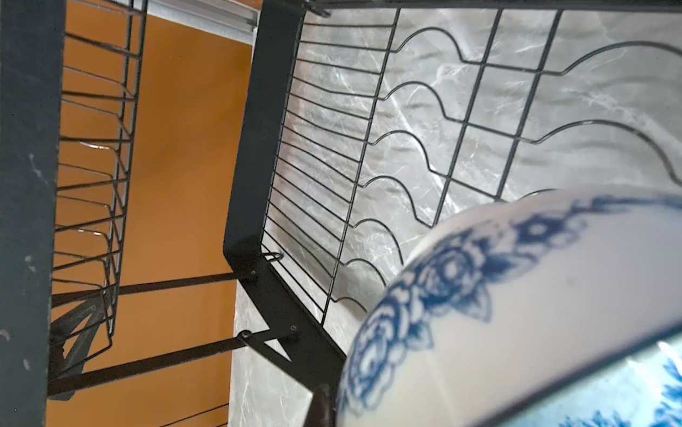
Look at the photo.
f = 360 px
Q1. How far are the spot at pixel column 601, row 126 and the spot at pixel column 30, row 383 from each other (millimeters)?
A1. 299

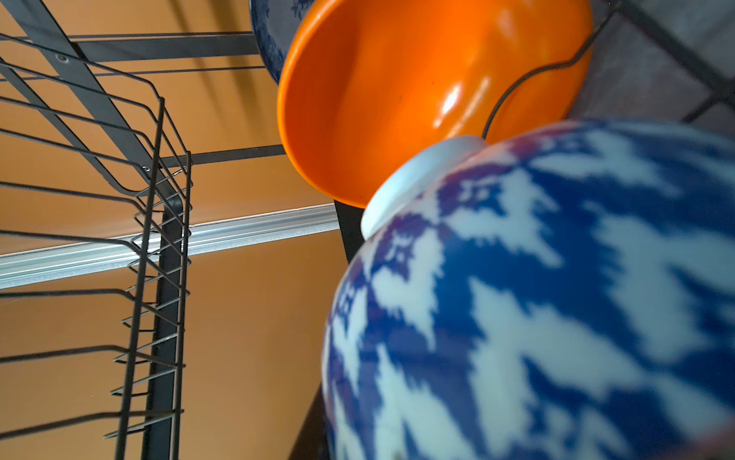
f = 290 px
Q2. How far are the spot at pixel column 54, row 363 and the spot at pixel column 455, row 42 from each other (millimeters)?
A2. 724

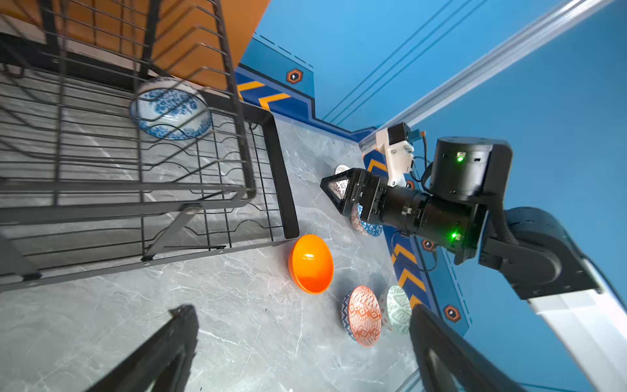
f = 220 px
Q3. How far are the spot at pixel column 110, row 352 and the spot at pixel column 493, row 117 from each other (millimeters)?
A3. 943

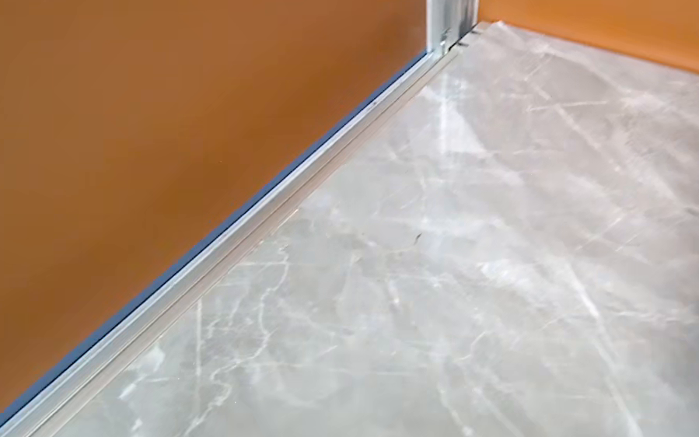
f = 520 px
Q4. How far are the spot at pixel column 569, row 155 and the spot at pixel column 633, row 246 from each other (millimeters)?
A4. 88

